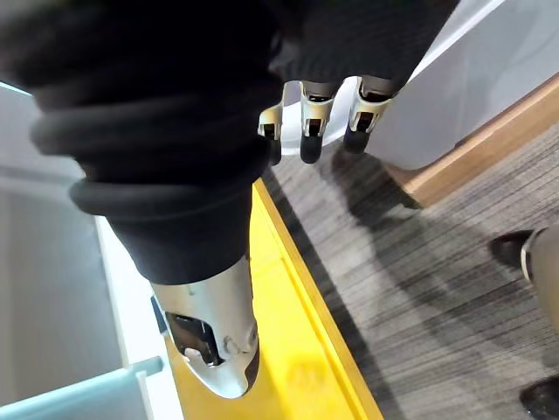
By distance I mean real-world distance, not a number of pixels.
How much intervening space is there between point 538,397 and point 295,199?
621 mm

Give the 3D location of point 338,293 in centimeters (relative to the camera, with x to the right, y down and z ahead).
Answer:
(16.5, 18.5, 66.3)

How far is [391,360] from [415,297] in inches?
5.93

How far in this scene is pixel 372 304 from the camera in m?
0.611

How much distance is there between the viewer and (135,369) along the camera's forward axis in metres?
0.903

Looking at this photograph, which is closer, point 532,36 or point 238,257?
point 238,257

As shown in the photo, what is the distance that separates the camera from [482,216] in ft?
1.644

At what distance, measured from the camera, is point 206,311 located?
0.066 meters

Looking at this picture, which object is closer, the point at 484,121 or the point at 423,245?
the point at 484,121

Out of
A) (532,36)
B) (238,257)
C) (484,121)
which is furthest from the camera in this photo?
(484,121)

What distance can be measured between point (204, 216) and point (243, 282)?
24 mm

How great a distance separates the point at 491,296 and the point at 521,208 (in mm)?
167

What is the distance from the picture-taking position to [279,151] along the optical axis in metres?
0.145

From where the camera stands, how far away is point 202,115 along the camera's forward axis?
0.048 m

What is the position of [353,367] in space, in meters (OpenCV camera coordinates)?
(0.147, 0.269, 0.481)

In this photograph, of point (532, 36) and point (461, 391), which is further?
point (461, 391)

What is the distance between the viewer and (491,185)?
495 millimetres

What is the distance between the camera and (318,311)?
1.661 feet

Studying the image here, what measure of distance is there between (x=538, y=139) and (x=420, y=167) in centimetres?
25.5

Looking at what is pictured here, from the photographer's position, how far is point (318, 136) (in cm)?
14.5

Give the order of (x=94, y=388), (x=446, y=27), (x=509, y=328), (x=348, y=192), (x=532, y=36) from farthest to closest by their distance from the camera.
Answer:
(x=94, y=388) > (x=348, y=192) > (x=509, y=328) > (x=532, y=36) > (x=446, y=27)

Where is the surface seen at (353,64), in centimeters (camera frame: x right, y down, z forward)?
(2.2, -4.3, 7.3)

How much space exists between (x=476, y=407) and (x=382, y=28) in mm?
681
